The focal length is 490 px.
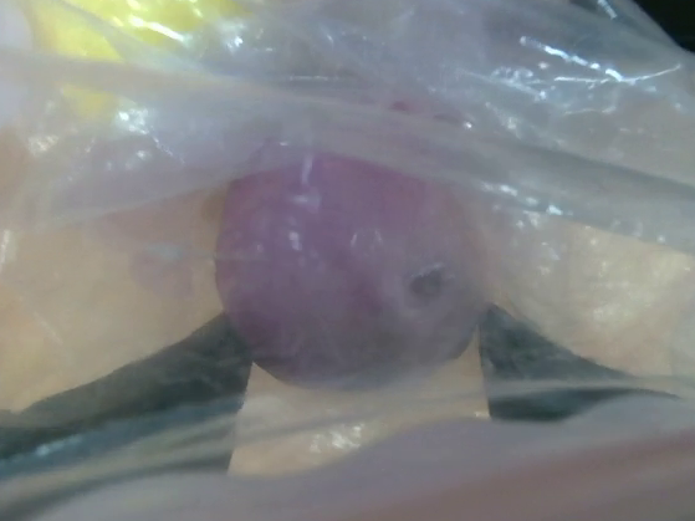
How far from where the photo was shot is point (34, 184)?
165mm

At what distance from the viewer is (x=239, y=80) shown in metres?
0.153

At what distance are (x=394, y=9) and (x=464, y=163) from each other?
5.2 cm

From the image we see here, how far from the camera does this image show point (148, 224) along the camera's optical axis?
16.4 cm

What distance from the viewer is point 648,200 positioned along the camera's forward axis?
14.9cm

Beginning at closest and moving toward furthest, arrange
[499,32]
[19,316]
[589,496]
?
1. [589,496]
2. [499,32]
3. [19,316]

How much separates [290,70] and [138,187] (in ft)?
0.204

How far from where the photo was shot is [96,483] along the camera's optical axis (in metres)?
0.065

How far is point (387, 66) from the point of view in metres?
0.150

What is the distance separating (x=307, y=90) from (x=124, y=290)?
0.092m

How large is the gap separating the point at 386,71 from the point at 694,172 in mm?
103

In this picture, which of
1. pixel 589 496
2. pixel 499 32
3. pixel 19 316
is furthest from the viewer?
pixel 19 316

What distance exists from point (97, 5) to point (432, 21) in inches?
4.09

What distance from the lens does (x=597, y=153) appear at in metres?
0.149

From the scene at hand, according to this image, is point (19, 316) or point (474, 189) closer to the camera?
point (474, 189)

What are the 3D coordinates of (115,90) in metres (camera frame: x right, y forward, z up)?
(-0.073, 0.154, 0.054)

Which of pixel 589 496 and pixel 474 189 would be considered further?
pixel 474 189

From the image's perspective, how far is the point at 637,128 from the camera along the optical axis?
0.148 m

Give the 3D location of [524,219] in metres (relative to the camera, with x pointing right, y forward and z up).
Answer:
(0.057, 0.153, 0.013)

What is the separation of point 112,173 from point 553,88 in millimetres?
144

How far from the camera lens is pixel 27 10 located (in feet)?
0.505

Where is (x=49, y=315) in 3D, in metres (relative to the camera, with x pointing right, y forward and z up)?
(-0.106, 0.176, -0.019)

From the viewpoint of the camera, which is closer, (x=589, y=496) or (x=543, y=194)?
(x=589, y=496)
